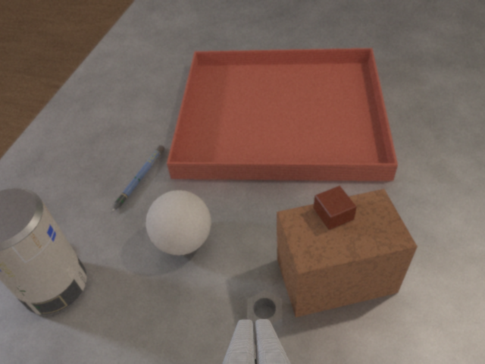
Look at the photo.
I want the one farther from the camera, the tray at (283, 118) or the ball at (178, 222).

The tray.

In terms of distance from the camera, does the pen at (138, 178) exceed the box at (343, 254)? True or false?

True.

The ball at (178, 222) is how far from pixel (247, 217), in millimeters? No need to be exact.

About 99 mm.

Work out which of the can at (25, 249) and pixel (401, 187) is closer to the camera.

The can at (25, 249).

